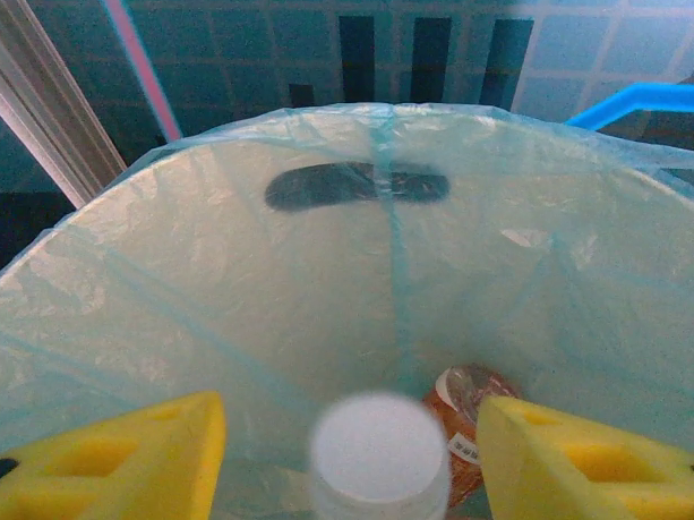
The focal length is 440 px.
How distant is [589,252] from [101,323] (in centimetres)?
18.8

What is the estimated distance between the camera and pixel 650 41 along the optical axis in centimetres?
22.9

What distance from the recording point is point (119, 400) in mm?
175

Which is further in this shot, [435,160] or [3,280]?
[435,160]

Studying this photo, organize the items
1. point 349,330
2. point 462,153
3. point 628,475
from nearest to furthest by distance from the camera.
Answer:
point 628,475, point 462,153, point 349,330

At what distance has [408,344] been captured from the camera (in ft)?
0.877

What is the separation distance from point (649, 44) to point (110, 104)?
351 mm

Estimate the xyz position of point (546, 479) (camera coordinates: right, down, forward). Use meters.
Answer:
(0.028, 0.031, 0.063)

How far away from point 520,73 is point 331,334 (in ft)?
0.615

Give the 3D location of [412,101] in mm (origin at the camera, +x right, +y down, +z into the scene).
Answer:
(42, -102, 283)

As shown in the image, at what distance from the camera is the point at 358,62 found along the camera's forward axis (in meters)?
0.268

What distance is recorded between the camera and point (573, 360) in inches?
7.67

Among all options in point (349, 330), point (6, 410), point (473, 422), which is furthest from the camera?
point (349, 330)

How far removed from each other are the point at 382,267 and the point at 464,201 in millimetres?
60

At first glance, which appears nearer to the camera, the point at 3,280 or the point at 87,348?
the point at 3,280

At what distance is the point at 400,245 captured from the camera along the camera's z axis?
225mm

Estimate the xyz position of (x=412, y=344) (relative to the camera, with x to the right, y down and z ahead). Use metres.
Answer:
(0.039, 0.051, 0.266)

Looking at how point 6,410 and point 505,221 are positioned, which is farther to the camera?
point 505,221

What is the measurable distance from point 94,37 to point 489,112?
26.2cm

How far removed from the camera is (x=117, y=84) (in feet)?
1.020

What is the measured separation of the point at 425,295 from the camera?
0.781 ft

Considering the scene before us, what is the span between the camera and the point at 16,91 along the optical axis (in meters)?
0.289

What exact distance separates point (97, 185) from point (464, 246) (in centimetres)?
31.2
